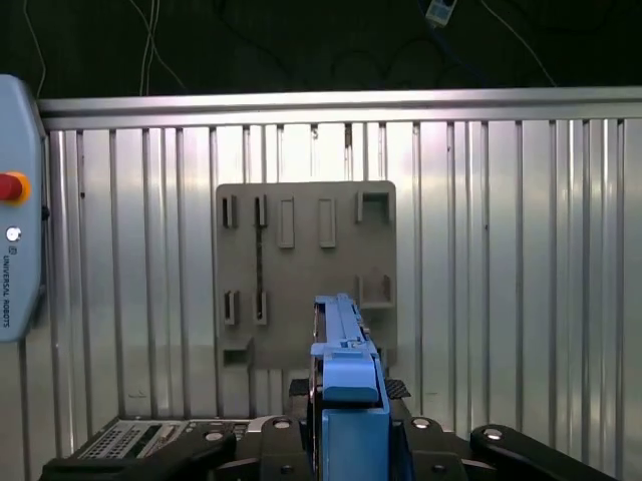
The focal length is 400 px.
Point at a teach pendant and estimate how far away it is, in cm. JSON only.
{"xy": [15, 262], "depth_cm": 43.6}
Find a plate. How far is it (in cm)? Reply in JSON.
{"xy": [306, 272], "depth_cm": 46.2}
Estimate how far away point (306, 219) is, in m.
0.460
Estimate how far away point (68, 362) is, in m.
0.478
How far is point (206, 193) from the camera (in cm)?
47.0
